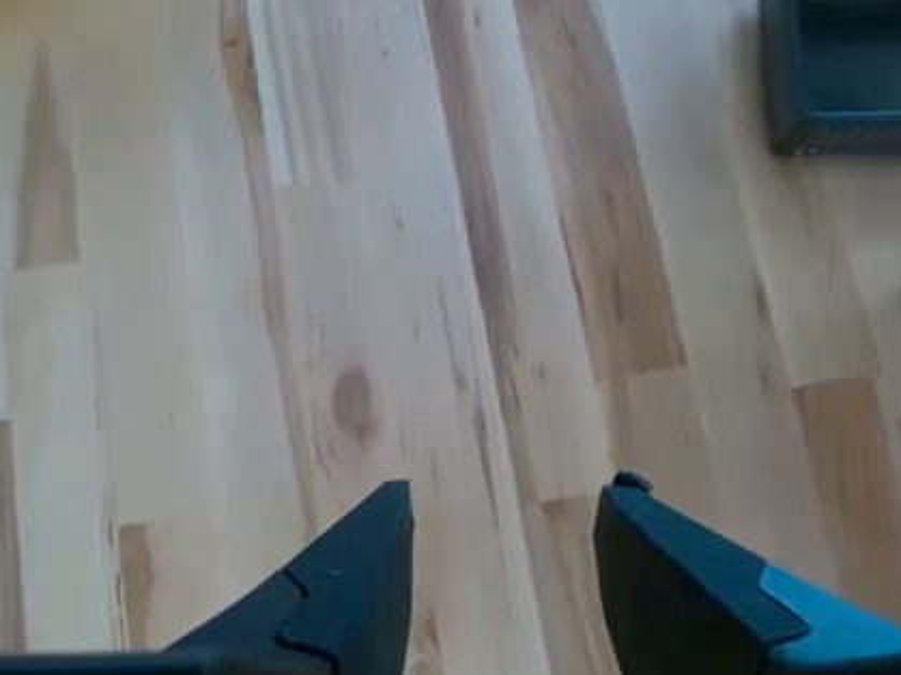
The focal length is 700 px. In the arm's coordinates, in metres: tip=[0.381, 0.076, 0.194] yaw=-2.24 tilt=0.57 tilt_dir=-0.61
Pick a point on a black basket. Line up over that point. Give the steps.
Black basket: pixel (899, 76)
Spot straight below the gripper: (484, 528)
Error right in the picture ≈ 0.207 m
Error up in the picture ≈ 0.219 m
Picture right, in the arm's axes = (cos(yaw), sin(yaw)) = (cos(-2.24), sin(-2.24)) = (-0.620, -0.784)
Picture up, in the arm's axes = (-sin(yaw), cos(yaw)) = (0.784, -0.620)
Move = error right × picture right + error up × picture up = 0.207 × (-0.620, -0.784) + 0.219 × (0.784, -0.620) = (0.043, -0.298) m
Target = tip + move = (0.381, 0.076) + (0.043, -0.298) = (0.424, -0.222) m
Length of the move = √(0.043² + (-0.298)²) = 0.301 m
Lined up before moving (within 0.02 m)? 0.301 ≥ 0.02, so no
